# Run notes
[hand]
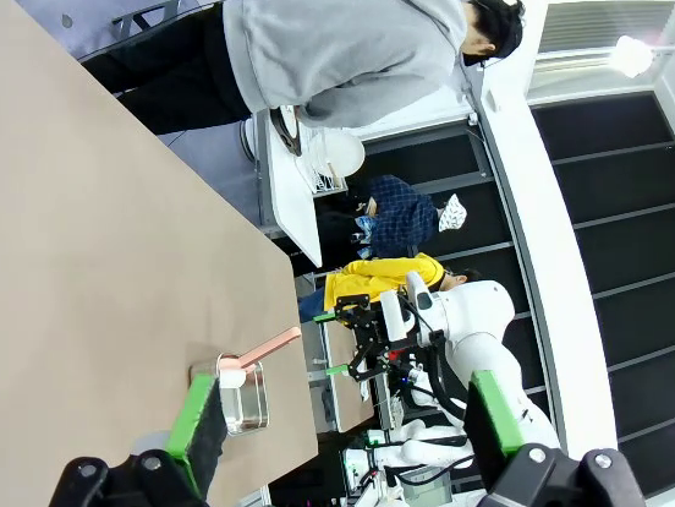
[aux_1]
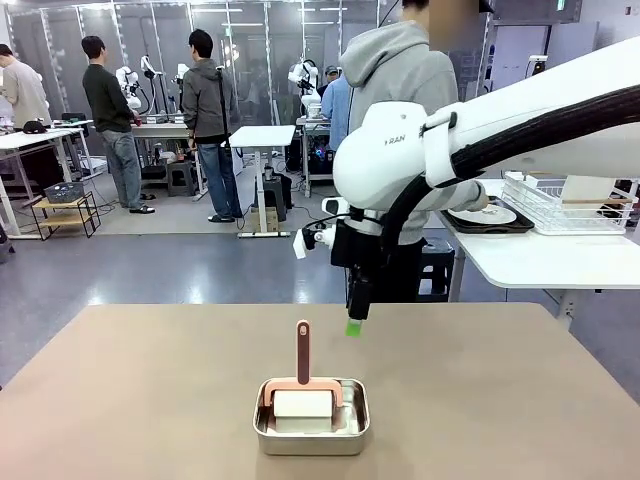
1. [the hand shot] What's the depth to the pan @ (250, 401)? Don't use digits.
seventy-six centimetres
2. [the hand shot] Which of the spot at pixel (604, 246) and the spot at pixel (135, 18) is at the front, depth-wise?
the spot at pixel (135, 18)
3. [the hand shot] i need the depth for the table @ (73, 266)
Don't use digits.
forty-three centimetres
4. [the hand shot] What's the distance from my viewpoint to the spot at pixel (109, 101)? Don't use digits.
fifty-five centimetres
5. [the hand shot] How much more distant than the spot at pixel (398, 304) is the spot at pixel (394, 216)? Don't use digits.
two hundred fifty-nine centimetres
